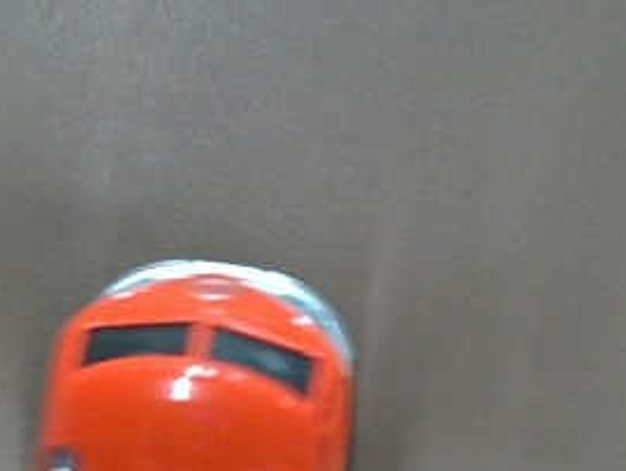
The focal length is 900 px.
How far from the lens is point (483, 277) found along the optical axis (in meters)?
0.174

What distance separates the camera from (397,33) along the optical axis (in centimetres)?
17.3

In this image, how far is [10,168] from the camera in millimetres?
168

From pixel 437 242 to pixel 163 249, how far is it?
52 millimetres

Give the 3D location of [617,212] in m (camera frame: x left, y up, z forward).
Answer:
(-0.056, 0.004, 0.175)

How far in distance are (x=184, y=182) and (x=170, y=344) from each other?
0.048 m

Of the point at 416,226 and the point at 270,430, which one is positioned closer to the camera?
the point at 270,430

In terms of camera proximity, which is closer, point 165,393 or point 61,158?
point 165,393

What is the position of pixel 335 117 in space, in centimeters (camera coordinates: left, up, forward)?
(-0.4, 2.2, 17.2)

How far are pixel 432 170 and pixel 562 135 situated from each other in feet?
0.080

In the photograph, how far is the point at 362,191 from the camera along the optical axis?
173 millimetres

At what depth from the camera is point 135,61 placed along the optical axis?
170 millimetres

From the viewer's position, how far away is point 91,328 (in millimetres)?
137

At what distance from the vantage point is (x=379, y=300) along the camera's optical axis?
0.173 metres

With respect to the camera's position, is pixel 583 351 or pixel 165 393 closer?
pixel 165 393

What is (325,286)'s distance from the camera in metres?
0.173

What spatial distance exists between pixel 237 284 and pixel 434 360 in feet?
0.147

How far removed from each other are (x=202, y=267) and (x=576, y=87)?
0.076 metres

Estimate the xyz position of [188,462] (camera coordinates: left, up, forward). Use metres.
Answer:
(0.018, -0.033, 0.127)

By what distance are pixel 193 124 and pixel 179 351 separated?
0.182 feet

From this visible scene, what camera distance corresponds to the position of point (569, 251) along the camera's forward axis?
17.5 cm
